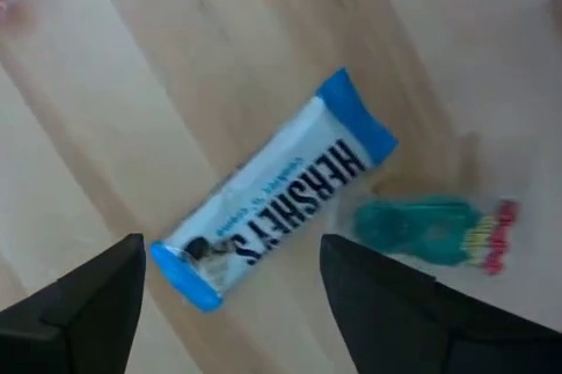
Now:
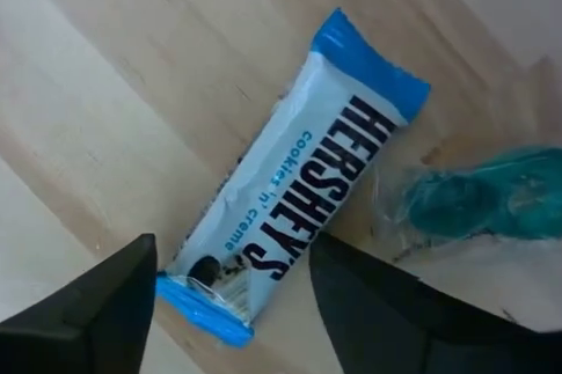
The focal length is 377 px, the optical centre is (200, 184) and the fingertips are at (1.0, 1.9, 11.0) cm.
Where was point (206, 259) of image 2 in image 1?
[199, 239]
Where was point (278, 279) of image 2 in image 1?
[252, 265]
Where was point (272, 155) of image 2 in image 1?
[268, 170]
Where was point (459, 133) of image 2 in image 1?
[403, 174]
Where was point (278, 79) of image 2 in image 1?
[284, 104]
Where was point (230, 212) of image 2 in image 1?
[226, 206]
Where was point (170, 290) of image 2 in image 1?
[164, 257]
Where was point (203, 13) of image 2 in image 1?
[233, 38]
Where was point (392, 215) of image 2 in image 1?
[341, 228]
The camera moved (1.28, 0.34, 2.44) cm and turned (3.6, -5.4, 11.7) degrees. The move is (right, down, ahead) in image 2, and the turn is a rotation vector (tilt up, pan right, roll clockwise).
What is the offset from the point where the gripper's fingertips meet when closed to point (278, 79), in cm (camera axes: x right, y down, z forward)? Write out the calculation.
Match in image 1: (284, 104)
Lens distortion: small
With the camera's turn undone = (284, 104) rotated by (-3.6, 5.4, -11.7) degrees = (305, 108)
Shift in y = 108 − 79 = 29 px
Pixels from centre = 108 − 184 = -76 px
Depth = (focal length × move down − pixels from centre × move ahead) / shift = (377 × 0.34 − (-76) × 2.44) / 29 = (128.18 − (-185.44)) / 29 = 313.62 / 29 = 10.8 cm
Right of the camera = (x − centre x) × depth / focal length = (278 − 200) × 10.8 / 377 = 2.2 cm
Down from the camera = (y − centre y) × depth / focal length = (79 − 184) × 10.8 / 377 = -3.0 cm
Offset = (right, down, depth) − fingertips = (2.2, -3.0, 10.8) − (1.0, 1.9, 11.0) = (1.2, -4.9, -0.2) cm
If I closed now, would that point be between the fingertips? no
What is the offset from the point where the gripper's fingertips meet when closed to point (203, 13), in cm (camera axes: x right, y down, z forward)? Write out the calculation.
Match in image 1: (233, 38)
Lens distortion: small
With the camera's turn undone = (233, 38) rotated by (-3.6, 5.4, -11.7) degrees = (240, 56)
Shift in y = 56 − 13 = 43 px
Pixels from centre = 56 − 184 = -128 px
Depth = (focal length × move down − pixels from centre × move ahead) / shift = (377 × 0.34 − (-128) × 2.44) / 43 = (128.18 − (-312.32)) / 43 = 440.5 / 43 = 10.2 cm
Right of the camera = (x − centre x) × depth / focal length = (203 − 200) × 10.2 / 377 = 0.1 cm
Down from the camera = (y − centre y) × depth / focal length = (13 − 184) × 10.2 / 377 = -4.6 cm
Offset = (right, down, depth) − fingertips = (0.1, -4.6, 10.2) − (1.0, 1.9, 11.0) = (-0.9, -6.5, -0.8) cm
If I closed now, would that point be between the fingertips? no
